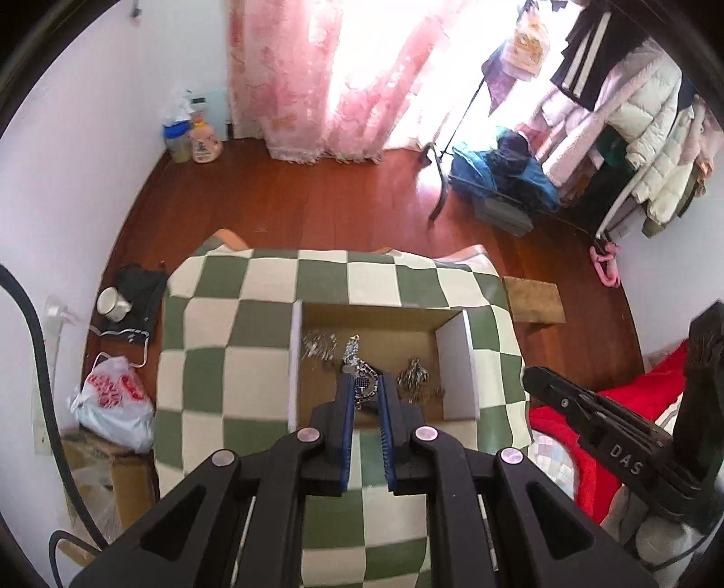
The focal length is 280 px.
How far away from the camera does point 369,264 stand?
428 millimetres

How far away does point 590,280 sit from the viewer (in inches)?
50.00

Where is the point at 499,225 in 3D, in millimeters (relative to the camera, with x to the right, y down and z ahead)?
(654, -399, 1180)

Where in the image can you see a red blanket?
[593,473]

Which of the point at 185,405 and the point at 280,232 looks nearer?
the point at 185,405

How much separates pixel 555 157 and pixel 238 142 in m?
1.419

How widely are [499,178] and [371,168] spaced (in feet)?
1.953

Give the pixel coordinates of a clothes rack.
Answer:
(634, 136)

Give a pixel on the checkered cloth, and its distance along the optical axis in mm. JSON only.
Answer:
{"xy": [235, 326], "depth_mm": 317}

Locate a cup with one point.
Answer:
(113, 304)

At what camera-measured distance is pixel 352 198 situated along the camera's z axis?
1.065 meters

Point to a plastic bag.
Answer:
(116, 400)

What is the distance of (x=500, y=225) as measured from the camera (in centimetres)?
118.5

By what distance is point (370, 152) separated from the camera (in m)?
1.141

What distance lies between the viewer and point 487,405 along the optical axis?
325 millimetres

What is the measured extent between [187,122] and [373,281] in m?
1.215

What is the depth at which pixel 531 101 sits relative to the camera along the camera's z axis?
2.831 ft

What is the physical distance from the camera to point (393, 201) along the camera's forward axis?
3.638 ft

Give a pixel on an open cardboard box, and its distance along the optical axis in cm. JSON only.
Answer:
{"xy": [385, 319], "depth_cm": 30.5}

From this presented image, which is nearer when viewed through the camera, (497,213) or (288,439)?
(288,439)

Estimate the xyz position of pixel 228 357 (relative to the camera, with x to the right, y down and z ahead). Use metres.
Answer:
(-0.154, 0.056, 0.288)

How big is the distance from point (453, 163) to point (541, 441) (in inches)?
44.08

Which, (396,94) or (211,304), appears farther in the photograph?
(396,94)
